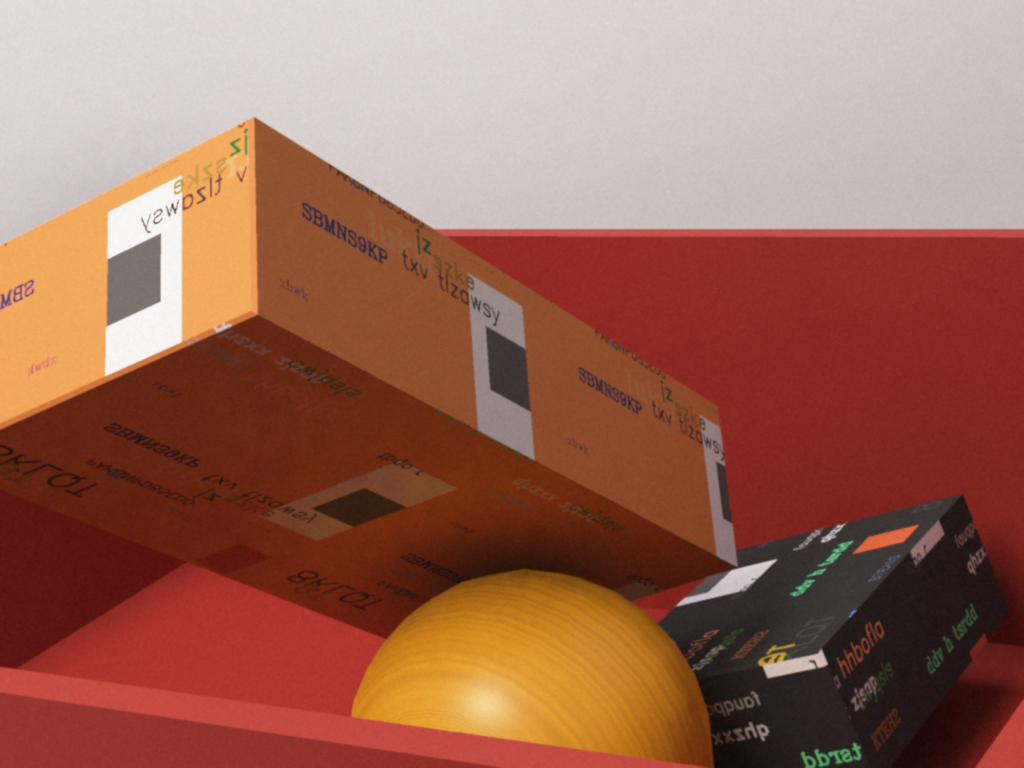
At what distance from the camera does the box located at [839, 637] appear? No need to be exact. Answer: about 496 mm
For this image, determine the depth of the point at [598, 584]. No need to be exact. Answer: about 510 mm
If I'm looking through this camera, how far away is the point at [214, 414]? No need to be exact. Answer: about 418 mm
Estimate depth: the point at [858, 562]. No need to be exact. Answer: about 544 mm
